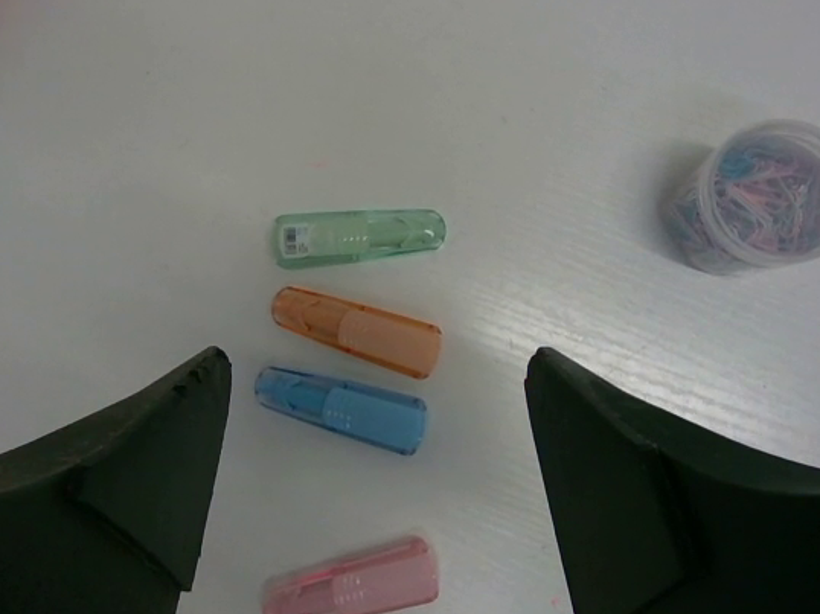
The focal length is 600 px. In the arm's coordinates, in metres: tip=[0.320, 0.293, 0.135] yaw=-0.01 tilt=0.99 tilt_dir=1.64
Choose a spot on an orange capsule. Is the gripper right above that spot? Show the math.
Orange capsule: at (403, 345)
Going straight down, the gripper lands at: (414, 360)
Error right in the picture ≈ -0.005 m
Error up in the picture ≈ 0.007 m
Picture right, in the arm's axes = (cos(yaw), sin(yaw)) = (cos(-0.01), sin(-0.01)) = (1.000, -0.010)
Picture up, in the arm's axes = (-sin(yaw), cos(yaw)) = (0.010, 1.000)
Move = error right × picture right + error up × picture up = -0.005 × (1.000, -0.010) + 0.007 × (0.010, 1.000) = (-0.005, 0.007) m
Goal = tip + move = (0.320, 0.293) + (-0.005, 0.007) = (0.315, 0.300) m
Distance to move = √((-0.005)² + 0.007²) = 0.009 m
Lined up (within 0.02 m)? 0.009 < 0.02, so yes
